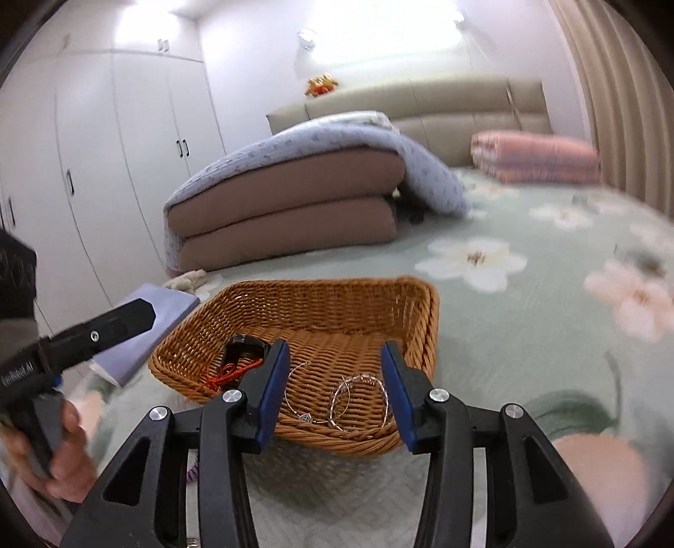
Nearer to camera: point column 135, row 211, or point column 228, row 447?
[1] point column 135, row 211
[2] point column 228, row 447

2

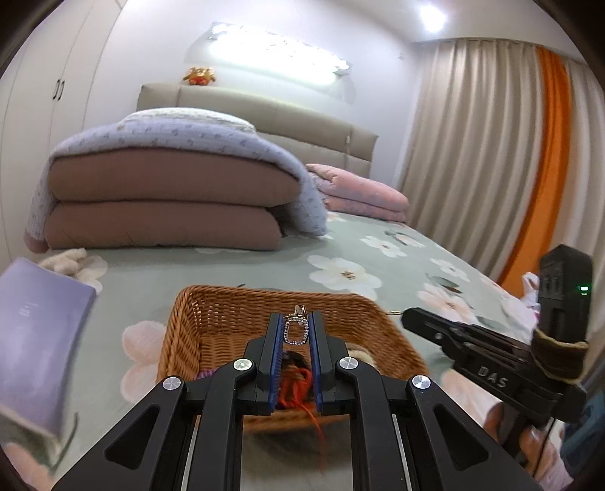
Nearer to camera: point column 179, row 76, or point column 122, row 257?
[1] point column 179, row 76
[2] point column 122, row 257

2

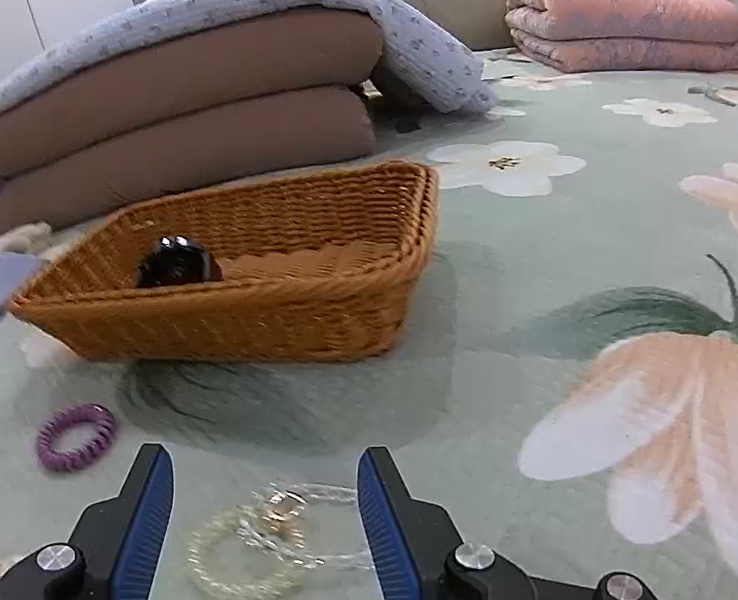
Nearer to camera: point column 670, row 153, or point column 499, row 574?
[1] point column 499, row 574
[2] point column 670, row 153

1

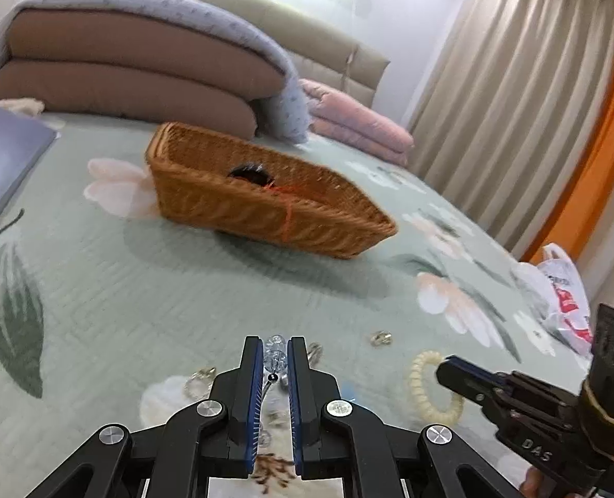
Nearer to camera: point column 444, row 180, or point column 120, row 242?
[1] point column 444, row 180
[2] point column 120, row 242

2

